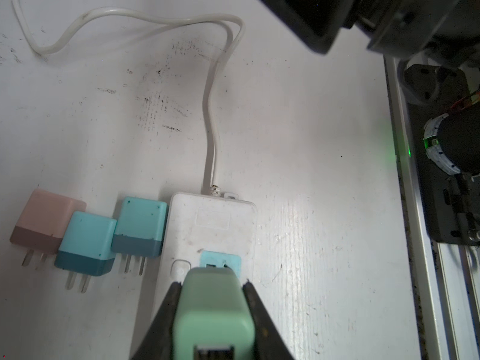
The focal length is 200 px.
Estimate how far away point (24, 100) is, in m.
0.223
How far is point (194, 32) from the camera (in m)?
0.255
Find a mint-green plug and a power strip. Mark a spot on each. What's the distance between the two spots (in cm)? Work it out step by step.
Mint-green plug: at (214, 314), depth ≈ 6.4 cm
Power strip: at (211, 224), depth ≈ 17.5 cm
Gap across the image ≈ 0.2 cm
Depth gap = 17.5 - 6.4 = 11.1 cm
Straight-line distance = √(gap across the image² + depth gap²) = √(0.2² + 11.1²) = 11.1 cm
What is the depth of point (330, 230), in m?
0.210
